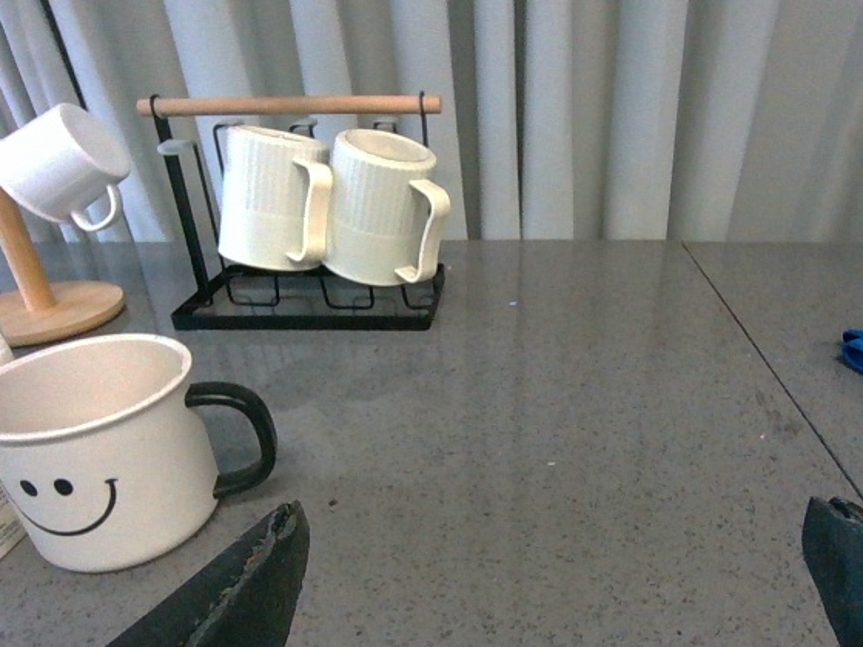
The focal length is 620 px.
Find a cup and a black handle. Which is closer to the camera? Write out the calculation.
Cup: at (105, 462), depth ≈ 26.1 cm
Black handle: at (204, 393), depth ≈ 29.1 cm
Comparison: 26.1 < 29.1
Closer: cup
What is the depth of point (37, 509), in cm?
26.4
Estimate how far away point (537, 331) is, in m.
0.518
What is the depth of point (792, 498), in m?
0.333
